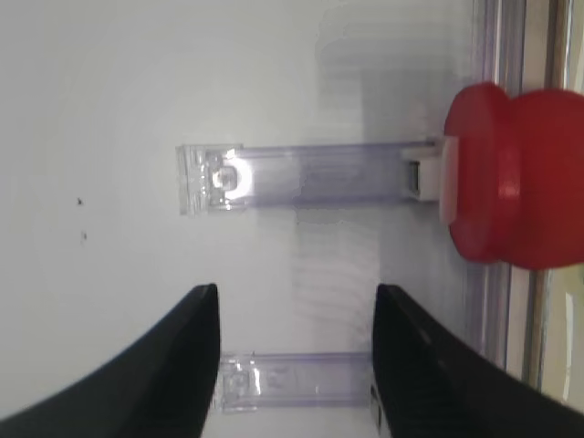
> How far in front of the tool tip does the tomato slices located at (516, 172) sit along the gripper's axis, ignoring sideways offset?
6.1 centimeters.
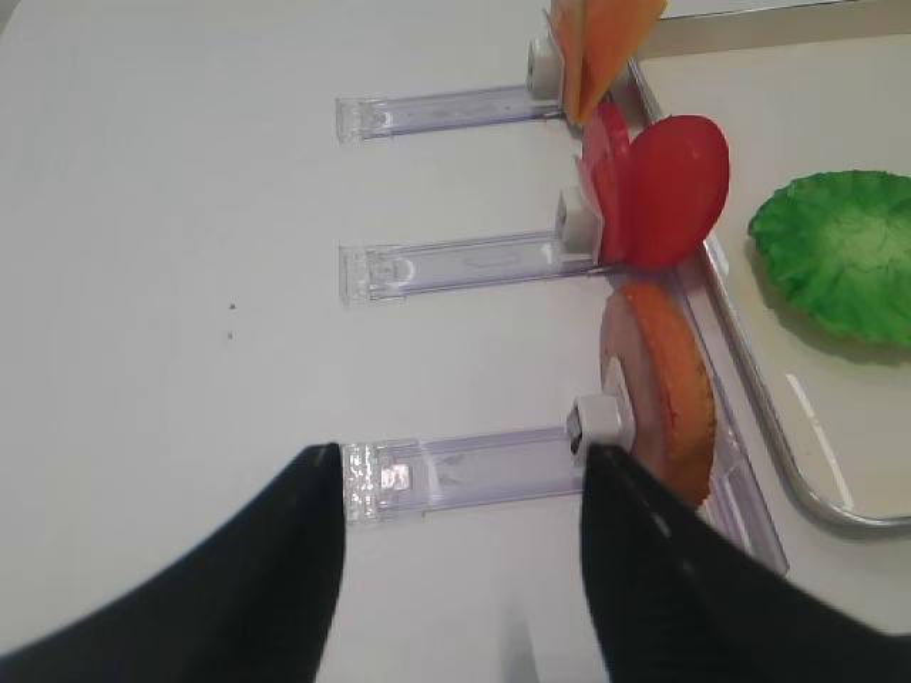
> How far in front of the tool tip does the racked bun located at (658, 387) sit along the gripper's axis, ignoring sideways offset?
11.6 centimeters.
